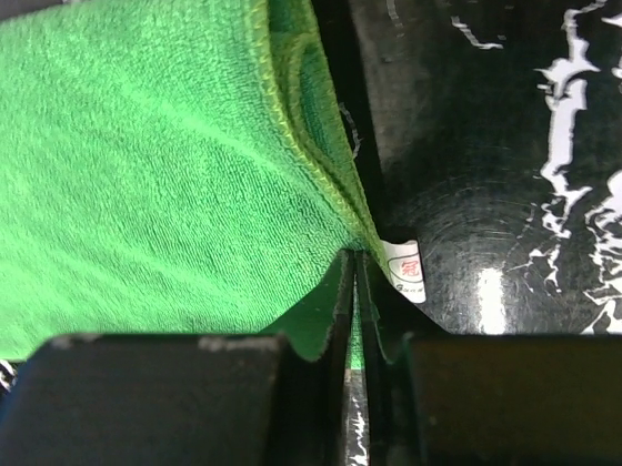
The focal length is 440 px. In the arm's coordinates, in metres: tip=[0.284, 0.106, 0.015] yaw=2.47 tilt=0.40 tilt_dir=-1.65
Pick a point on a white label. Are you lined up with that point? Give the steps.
White label: pixel (403, 255)
Going straight down, the gripper lands at: (358, 251)
Offset right in the image ~ 0.015 m
Offset up in the image ~ -0.001 m
Image right, in the arm's axes = (cos(yaw), sin(yaw)) = (cos(2.47), sin(2.47)) = (-0.783, 0.622)
Image up, in the arm's axes = (-sin(yaw), cos(yaw)) = (-0.622, -0.783)
Move = offset right * image right + offset up * image up = 0.015 * (-0.783, 0.622) + (-0.001) * (-0.622, -0.783) = (-0.011, 0.010) m
Target = tip + move = (0.284, 0.106) + (-0.011, 0.010) = (0.273, 0.116) m
Distance to move = sqrt((-0.011)**2 + 0.010**2) = 0.015 m
Lined up (within 0.02 m)? 0.015 < 0.02, so yes
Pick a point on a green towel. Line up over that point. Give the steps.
Green towel: pixel (181, 193)
Going straight down, the gripper lands at: (358, 251)
Offset right in the image ~ -0.064 m
Offset up in the image ~ 0.018 m
Image right, in the arm's axes = (cos(yaw), sin(yaw)) = (cos(2.47), sin(2.47)) = (-0.783, 0.622)
Image up, in the arm's axes = (-sin(yaw), cos(yaw)) = (-0.622, -0.783)
Move = offset right * image right + offset up * image up = -0.064 * (-0.783, 0.622) + 0.018 * (-0.622, -0.783) = (0.039, -0.054) m
Target = tip + move = (0.284, 0.106) + (0.039, -0.054) = (0.323, 0.052) m
Distance to move = sqrt(0.039**2 + (-0.054)**2) = 0.067 m
Lined up to begin with (within 0.02 m)? 0.067 >= 0.02, so no
